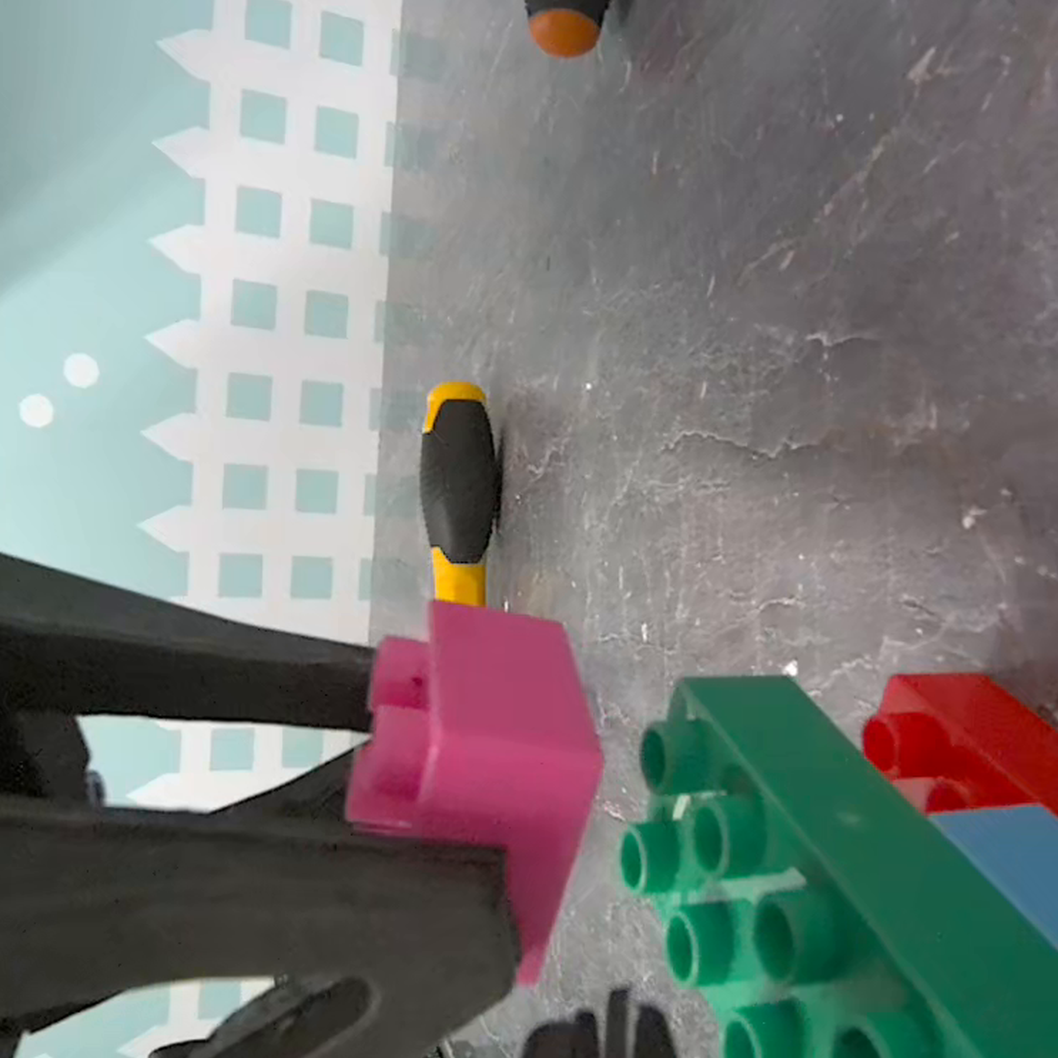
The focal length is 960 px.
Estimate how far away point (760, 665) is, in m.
0.22
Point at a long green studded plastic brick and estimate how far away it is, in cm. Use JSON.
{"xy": [923, 1045], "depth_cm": 9.0}
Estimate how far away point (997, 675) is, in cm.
15.5
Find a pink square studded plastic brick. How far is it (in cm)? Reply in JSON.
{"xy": [485, 760], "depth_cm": 10.7}
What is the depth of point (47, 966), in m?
0.09
